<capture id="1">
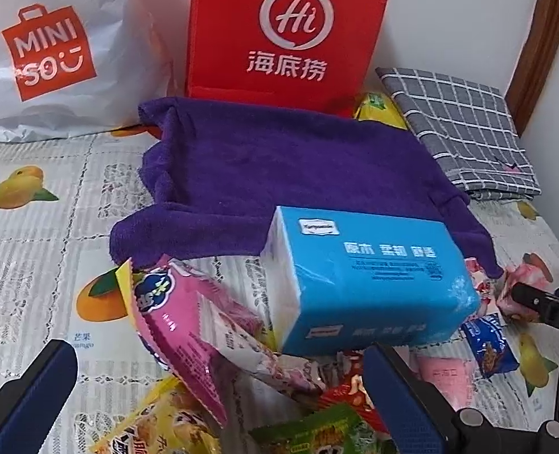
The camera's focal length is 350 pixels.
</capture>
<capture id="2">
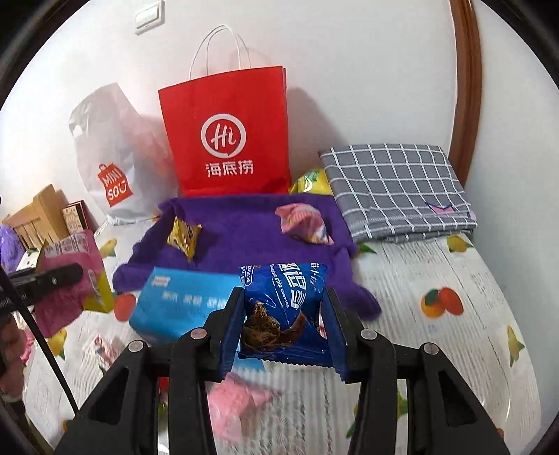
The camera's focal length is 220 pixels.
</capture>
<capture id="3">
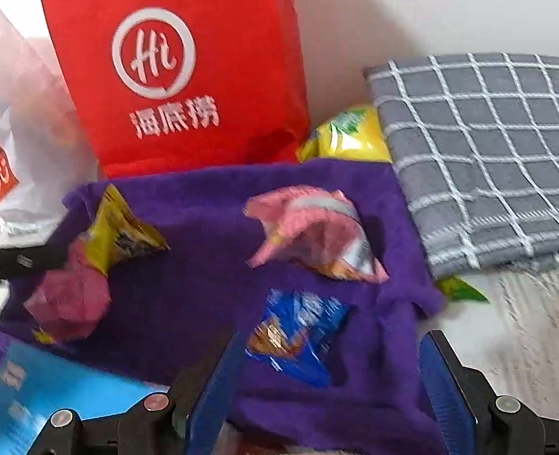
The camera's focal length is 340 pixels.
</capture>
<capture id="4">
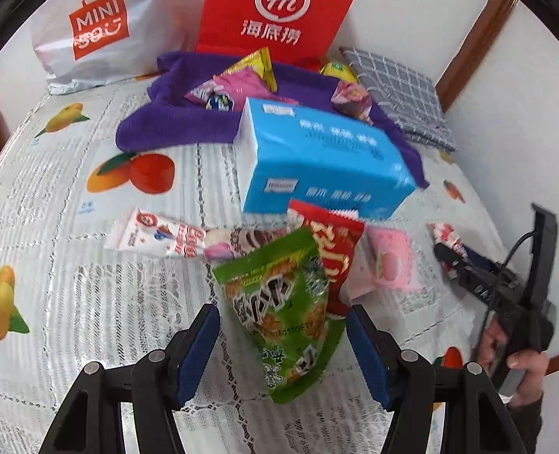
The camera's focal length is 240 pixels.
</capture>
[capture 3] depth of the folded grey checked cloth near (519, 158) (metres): 0.24
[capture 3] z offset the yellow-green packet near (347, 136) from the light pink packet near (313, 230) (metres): 0.10
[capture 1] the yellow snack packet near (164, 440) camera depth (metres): 0.12
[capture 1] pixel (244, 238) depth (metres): 0.27
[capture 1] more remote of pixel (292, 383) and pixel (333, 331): pixel (333, 331)
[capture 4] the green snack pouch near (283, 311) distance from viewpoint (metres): 0.10
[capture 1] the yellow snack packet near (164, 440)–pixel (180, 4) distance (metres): 0.49
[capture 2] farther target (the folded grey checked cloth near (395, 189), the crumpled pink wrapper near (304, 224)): folded grey checked cloth
